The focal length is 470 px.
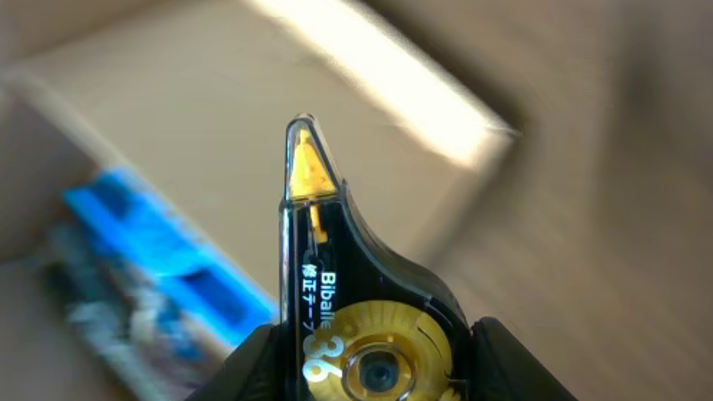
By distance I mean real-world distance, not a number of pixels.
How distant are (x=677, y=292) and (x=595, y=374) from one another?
69 mm

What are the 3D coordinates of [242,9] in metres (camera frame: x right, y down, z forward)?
(-0.069, -0.116, 0.282)

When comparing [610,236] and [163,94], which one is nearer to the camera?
[163,94]

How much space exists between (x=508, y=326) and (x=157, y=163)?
0.218 m

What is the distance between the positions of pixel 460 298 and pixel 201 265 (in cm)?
15.4

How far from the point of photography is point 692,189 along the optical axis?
0.258 m

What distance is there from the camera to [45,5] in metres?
0.321

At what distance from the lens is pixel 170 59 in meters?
0.250

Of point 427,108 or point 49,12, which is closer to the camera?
point 427,108

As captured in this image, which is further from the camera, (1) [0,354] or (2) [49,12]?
(2) [49,12]

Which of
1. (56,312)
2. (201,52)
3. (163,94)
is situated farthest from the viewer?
(56,312)

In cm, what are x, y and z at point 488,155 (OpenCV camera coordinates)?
(7.8, -2.7, 27.3)

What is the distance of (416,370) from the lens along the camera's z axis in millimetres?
82

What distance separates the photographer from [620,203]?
0.266m

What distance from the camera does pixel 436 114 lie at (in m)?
0.261

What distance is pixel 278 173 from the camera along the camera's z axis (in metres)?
0.235

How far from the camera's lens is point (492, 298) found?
0.285 m

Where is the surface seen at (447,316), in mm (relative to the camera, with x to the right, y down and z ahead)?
(17, 21, 84)

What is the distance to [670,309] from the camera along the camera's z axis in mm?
266

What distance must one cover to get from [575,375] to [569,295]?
5.0cm

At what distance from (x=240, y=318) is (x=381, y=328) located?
0.197 metres

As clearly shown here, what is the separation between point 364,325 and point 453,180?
0.640 feet

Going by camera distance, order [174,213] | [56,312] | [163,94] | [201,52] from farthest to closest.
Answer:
[56,312]
[201,52]
[163,94]
[174,213]
